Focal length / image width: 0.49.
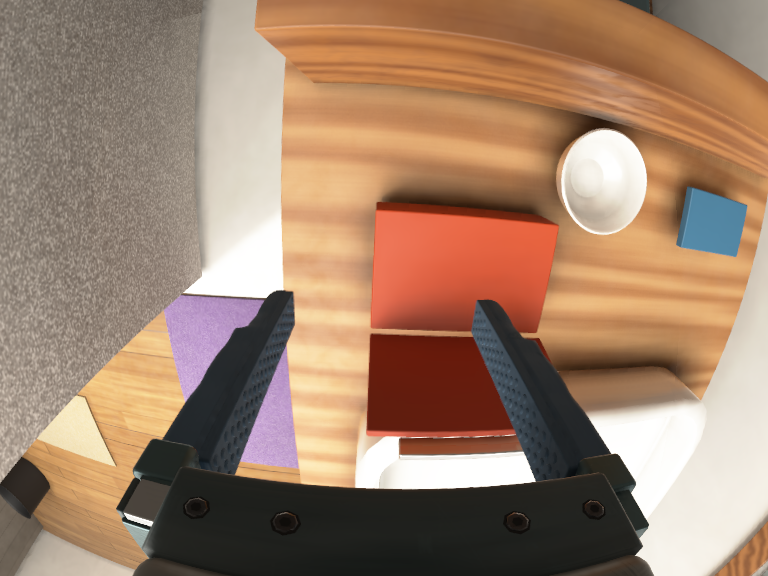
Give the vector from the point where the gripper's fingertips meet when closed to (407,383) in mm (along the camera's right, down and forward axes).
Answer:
(20, 70, 145)

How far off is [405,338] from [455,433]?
0.386ft

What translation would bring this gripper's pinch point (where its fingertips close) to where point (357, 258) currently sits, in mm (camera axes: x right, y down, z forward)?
(-29, -42, 234)

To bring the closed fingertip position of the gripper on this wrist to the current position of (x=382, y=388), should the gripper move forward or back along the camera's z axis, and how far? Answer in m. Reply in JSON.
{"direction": "forward", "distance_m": 0.139}

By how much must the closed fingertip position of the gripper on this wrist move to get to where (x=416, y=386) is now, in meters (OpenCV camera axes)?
(0.027, 0.072, 0.143)

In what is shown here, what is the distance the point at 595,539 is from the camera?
0.148 ft

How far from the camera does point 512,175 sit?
1.213ft

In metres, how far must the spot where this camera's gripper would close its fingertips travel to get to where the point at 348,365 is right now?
0.30

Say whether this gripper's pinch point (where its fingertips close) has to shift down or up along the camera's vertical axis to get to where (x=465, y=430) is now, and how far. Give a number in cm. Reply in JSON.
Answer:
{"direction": "down", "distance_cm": 9.9}

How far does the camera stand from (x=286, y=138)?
1.158ft

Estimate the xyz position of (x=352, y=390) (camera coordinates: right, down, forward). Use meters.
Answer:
(-0.040, 0.130, 0.465)

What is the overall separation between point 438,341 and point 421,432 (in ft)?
0.37

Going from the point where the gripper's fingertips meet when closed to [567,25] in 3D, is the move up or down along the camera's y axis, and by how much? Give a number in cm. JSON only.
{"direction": "up", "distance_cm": 15.5}

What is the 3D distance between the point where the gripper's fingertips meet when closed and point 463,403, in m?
0.17

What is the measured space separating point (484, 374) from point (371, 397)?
10.5 cm

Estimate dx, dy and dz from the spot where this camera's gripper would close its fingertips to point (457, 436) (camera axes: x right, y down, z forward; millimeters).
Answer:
(57, 104, 105)

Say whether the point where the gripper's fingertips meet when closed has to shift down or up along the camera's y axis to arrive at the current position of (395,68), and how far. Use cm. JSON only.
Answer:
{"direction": "up", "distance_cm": 17.9}

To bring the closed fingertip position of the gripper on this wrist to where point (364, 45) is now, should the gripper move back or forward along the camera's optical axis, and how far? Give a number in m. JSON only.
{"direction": "forward", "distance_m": 0.025}

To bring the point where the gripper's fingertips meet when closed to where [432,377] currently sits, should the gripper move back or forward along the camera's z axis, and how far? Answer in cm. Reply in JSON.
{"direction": "forward", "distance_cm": 15.3}

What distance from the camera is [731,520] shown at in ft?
1.80
